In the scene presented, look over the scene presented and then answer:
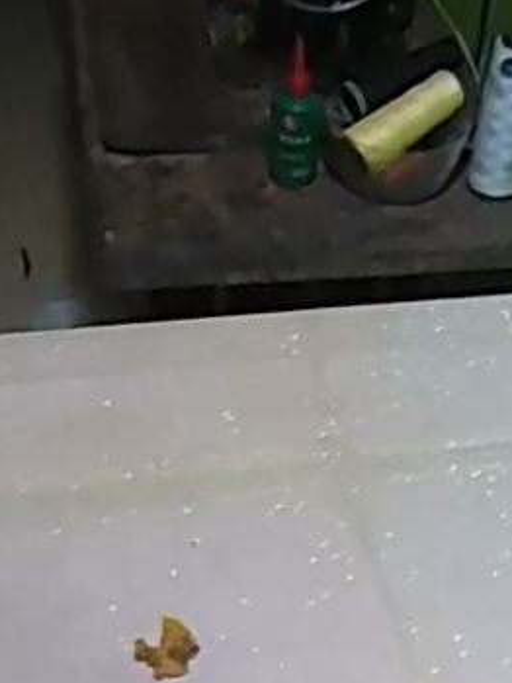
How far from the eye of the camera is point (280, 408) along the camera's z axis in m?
0.767

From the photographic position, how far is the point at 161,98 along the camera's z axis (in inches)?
44.77

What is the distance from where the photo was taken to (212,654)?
0.619 meters

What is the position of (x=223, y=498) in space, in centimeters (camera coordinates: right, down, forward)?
(-2.0, 9.6, 70.9)

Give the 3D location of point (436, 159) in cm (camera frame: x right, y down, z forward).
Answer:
(14.6, -14.5, 94.0)

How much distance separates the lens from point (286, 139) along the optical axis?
0.942 m

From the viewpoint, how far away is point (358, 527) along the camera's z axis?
689 mm

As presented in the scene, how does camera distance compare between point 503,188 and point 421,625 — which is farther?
point 503,188

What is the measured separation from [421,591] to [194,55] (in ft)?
2.109

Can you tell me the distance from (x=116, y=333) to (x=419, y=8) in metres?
0.407

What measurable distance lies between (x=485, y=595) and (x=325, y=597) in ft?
0.306

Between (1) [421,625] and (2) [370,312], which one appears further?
(2) [370,312]

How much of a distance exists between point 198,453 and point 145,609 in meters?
0.133

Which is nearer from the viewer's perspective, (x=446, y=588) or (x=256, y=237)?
(x=446, y=588)

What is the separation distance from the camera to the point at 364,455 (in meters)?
0.733

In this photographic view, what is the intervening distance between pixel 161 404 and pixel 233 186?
257 millimetres

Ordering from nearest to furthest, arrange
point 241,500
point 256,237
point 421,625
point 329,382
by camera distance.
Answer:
point 421,625, point 241,500, point 329,382, point 256,237

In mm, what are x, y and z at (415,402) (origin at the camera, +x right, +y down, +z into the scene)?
(105, 40, 760)

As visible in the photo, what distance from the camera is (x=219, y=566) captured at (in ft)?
2.163

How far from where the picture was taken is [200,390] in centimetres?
78.5

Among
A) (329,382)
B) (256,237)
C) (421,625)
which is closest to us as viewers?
(421,625)

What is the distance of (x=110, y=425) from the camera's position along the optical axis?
0.754 metres

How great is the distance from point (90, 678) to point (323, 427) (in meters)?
0.230
